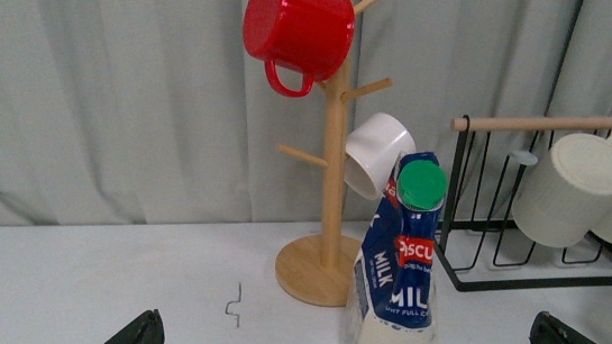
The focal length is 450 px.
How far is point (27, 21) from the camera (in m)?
0.443
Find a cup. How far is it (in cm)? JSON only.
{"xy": [299, 27], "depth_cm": 33.7}
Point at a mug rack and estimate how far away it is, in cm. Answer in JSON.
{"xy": [501, 259], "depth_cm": 54.3}
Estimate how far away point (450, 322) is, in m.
0.462
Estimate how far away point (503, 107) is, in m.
0.523
